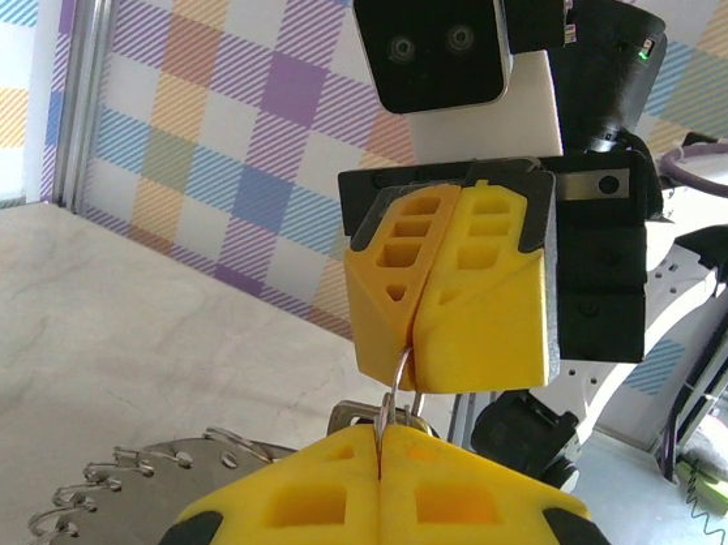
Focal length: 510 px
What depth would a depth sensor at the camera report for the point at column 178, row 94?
81 centimeters
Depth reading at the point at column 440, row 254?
12 centimeters
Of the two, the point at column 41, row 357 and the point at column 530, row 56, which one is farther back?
The point at column 41, row 357
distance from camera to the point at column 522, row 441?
42 centimeters
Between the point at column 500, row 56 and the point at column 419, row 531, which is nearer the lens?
The point at column 419, row 531
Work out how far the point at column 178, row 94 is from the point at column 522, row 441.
71 centimeters
